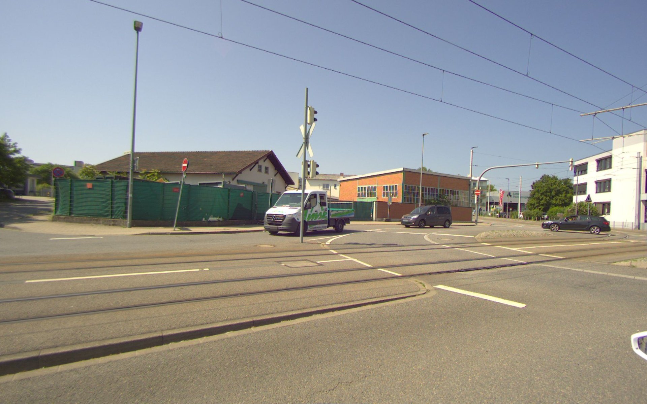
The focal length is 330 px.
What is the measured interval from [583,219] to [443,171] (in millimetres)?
16406

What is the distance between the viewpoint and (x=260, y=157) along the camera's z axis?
39.2 meters

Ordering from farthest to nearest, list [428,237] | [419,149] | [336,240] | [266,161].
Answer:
[266,161], [419,149], [428,237], [336,240]

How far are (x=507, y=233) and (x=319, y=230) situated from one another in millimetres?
10900

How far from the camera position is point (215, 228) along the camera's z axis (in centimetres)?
1627

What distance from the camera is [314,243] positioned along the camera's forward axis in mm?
11642

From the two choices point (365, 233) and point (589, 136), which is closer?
point (365, 233)

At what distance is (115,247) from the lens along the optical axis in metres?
9.78

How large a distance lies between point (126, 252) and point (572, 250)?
15066 mm

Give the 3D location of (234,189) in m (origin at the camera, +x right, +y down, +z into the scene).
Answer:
(-5.54, -0.86, 20.03)

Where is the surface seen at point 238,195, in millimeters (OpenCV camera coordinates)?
(-5413, -541, 20533)

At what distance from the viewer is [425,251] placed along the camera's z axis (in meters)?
10.4

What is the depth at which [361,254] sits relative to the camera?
9375 millimetres

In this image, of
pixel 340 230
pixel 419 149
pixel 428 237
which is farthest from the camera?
pixel 419 149

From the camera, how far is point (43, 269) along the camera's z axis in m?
6.20

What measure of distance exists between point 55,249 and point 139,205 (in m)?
7.39

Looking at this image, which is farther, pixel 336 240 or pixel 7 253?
pixel 336 240

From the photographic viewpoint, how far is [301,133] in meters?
12.2

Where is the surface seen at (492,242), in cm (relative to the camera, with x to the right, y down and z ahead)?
(707, 155, 1409)

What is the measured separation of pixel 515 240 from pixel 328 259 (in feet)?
38.1

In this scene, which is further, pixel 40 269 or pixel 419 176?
pixel 419 176

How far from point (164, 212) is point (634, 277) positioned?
18.1 metres

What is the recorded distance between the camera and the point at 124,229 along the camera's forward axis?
1480 cm
